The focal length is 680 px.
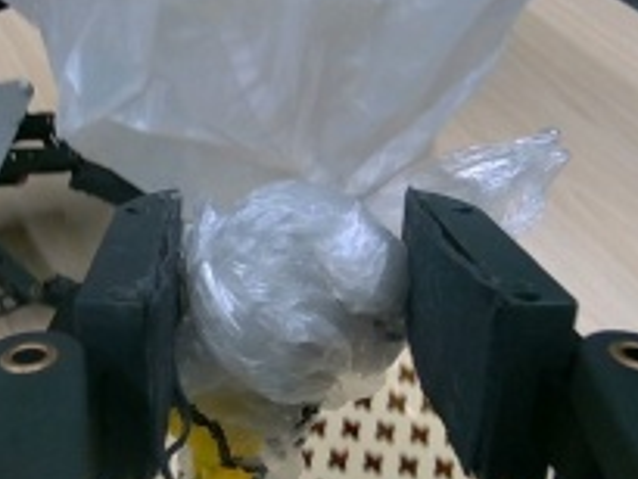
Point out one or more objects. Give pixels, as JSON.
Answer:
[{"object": "crumpled clear plastic wad", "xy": [290, 284]}]

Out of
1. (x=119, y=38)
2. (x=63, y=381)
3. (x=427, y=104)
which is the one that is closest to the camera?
(x=63, y=381)

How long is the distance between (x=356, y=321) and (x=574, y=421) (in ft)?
0.11

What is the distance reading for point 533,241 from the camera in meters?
0.41

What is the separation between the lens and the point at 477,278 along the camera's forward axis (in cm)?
8.1

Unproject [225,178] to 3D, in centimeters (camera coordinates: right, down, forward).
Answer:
(-4.4, -2.8, 30.9)

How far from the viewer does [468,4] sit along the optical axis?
10.32 inches

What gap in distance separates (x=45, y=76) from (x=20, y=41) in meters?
0.05

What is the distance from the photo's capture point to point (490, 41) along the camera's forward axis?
0.30m

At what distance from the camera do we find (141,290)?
75 millimetres

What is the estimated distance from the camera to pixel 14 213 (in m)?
0.40

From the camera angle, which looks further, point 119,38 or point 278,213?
point 119,38

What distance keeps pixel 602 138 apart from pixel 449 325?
0.41 meters

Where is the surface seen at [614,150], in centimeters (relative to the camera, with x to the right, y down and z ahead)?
(18.4, -5.7, 44.8)

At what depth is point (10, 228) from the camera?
393mm

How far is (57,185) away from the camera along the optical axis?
412mm

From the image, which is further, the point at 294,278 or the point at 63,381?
the point at 294,278

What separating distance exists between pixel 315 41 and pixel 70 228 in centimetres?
22.1
